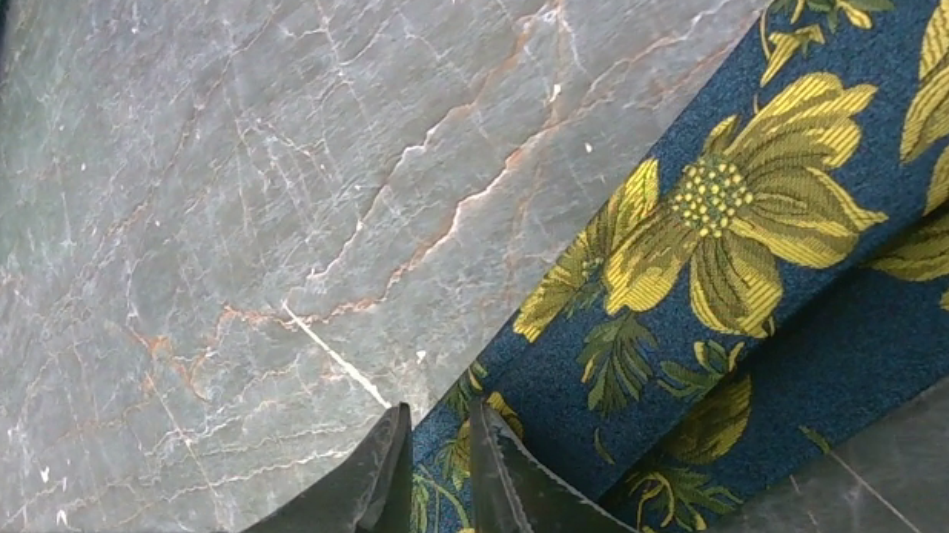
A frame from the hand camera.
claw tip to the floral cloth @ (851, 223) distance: 88 millimeters
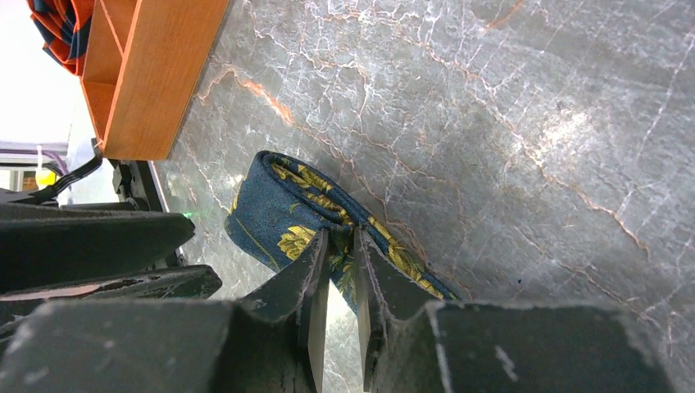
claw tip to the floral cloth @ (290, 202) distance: 26 millimeters
